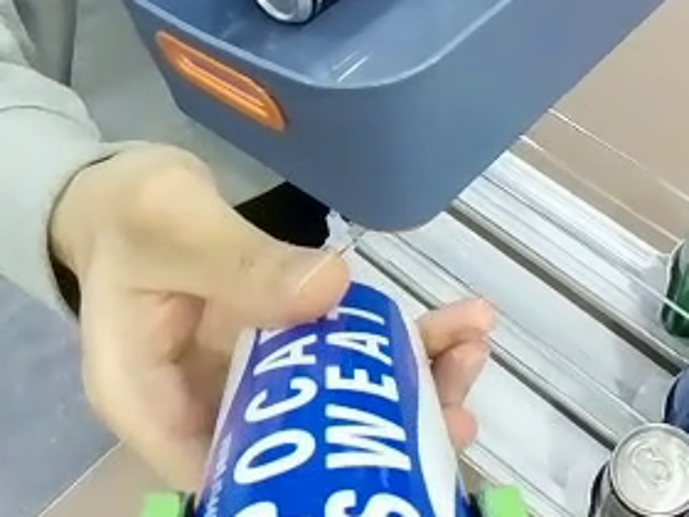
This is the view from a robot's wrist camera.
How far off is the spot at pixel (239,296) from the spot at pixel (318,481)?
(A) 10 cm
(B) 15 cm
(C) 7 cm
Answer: (A)
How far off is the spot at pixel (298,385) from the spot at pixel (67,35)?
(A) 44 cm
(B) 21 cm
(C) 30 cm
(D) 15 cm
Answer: (A)
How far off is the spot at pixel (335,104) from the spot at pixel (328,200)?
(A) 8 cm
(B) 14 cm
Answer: (A)
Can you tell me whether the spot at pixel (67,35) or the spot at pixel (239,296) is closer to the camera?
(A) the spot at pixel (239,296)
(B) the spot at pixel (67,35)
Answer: (A)
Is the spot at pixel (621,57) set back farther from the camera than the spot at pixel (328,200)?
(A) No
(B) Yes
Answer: (B)
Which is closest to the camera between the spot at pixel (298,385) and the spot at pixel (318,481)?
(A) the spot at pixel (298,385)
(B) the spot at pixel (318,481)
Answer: (B)
